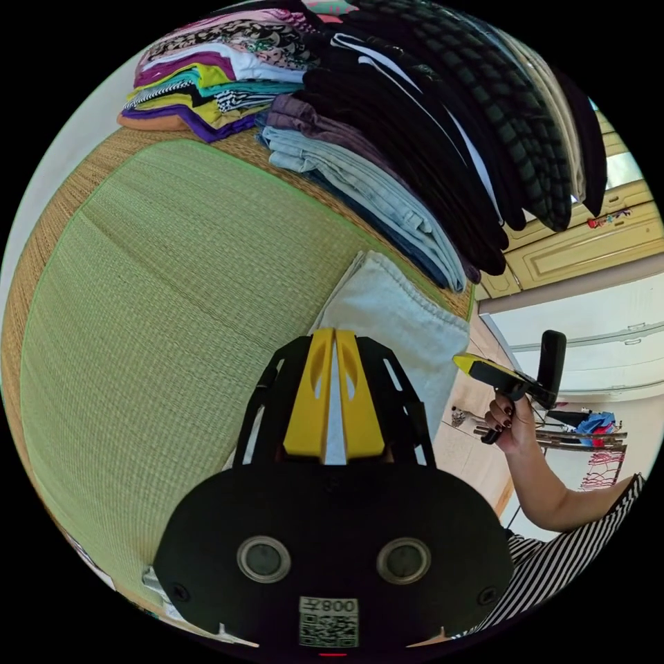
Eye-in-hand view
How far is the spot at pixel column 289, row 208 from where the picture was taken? 22.9 centimetres
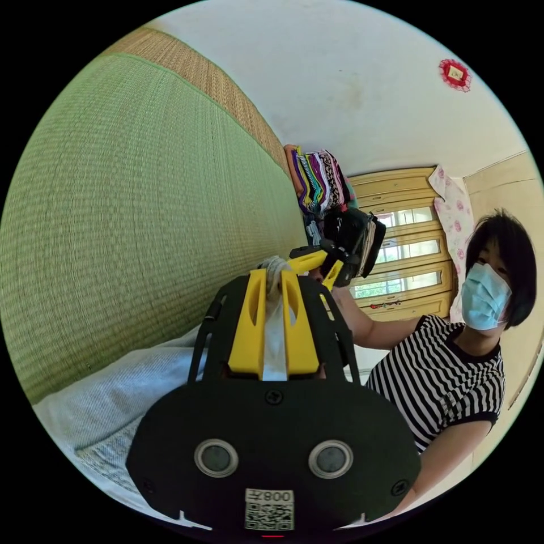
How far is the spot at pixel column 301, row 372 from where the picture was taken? 6.1 centimetres
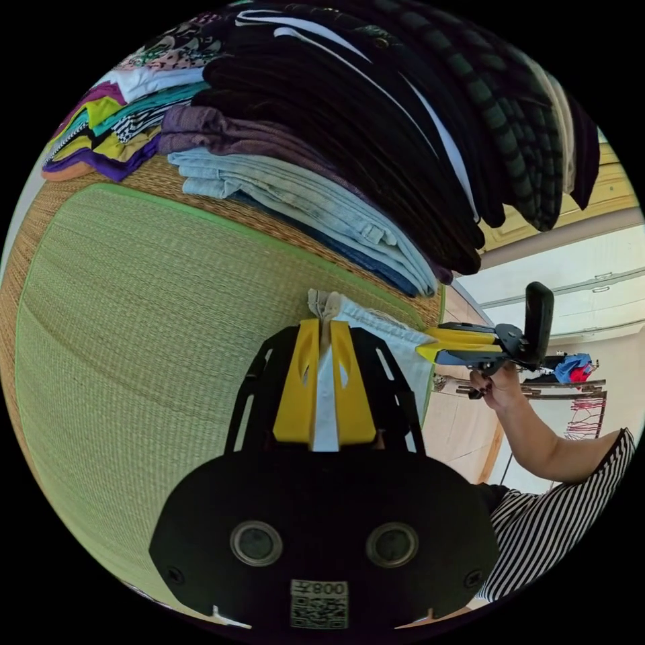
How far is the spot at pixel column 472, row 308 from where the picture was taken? 166.4 centimetres
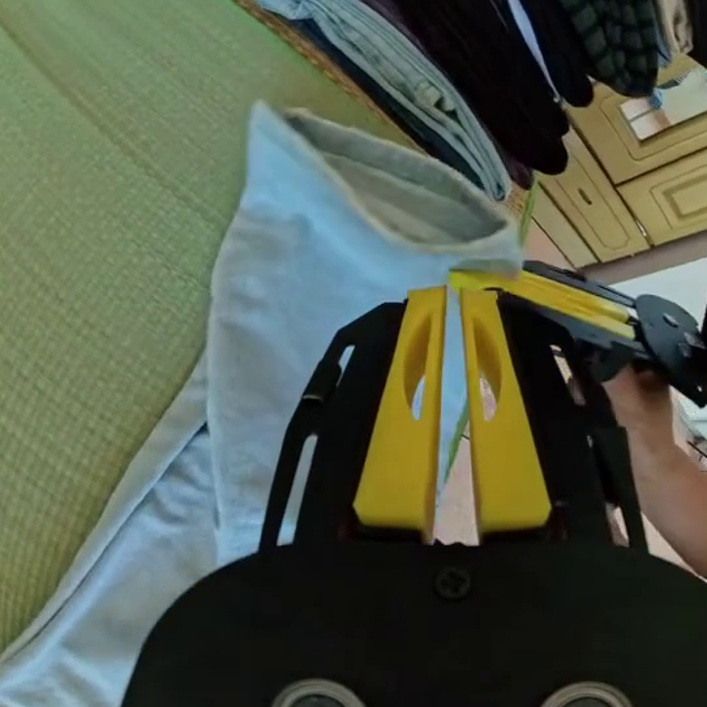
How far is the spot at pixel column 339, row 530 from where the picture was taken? 6.7 centimetres
